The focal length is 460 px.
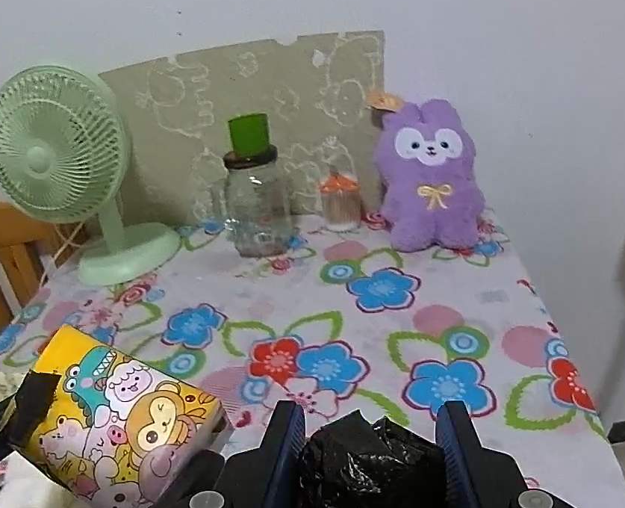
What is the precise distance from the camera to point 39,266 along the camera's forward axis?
32.74 inches

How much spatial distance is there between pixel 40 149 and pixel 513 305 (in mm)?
580

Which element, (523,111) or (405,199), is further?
(523,111)

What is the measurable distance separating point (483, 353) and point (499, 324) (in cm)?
5.1

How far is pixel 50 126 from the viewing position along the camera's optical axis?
473 mm

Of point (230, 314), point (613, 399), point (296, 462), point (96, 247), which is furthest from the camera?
point (613, 399)

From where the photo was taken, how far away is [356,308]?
495mm

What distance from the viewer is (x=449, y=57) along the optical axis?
61.2 centimetres

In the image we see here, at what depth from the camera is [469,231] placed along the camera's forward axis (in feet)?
1.897

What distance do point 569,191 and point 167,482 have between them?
75.8 centimetres

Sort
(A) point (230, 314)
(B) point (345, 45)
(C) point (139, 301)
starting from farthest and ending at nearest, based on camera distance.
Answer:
(B) point (345, 45) > (C) point (139, 301) > (A) point (230, 314)

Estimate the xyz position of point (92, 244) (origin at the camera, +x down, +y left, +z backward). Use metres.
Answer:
(-0.022, 0.367, -0.704)

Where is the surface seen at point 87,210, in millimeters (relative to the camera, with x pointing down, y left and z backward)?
(-63, 301, -563)

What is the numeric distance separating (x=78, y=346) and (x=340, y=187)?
1.649 feet

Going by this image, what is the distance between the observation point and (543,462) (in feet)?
0.940

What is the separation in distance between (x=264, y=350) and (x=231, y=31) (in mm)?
469

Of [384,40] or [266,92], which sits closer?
[384,40]

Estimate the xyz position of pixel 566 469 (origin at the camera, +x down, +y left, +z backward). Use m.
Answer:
(0.157, -0.185, -0.275)

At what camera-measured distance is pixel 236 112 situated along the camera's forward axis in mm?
686

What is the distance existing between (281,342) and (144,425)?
1.112 ft

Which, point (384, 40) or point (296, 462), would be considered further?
point (384, 40)

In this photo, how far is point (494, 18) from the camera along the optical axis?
574 millimetres

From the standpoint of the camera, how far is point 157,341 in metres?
0.488
